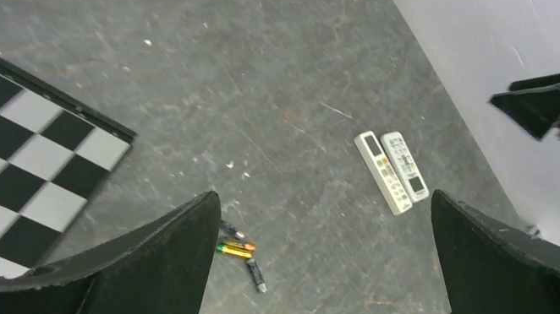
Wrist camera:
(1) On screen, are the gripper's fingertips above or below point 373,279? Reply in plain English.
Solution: In the image, the gripper's fingertips are above point 373,279.
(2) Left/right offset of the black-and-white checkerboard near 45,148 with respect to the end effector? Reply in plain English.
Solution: Looks like 10.6 inches left.
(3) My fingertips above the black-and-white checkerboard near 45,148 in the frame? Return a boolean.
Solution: False.
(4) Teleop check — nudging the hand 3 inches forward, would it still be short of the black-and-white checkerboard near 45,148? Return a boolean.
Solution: true
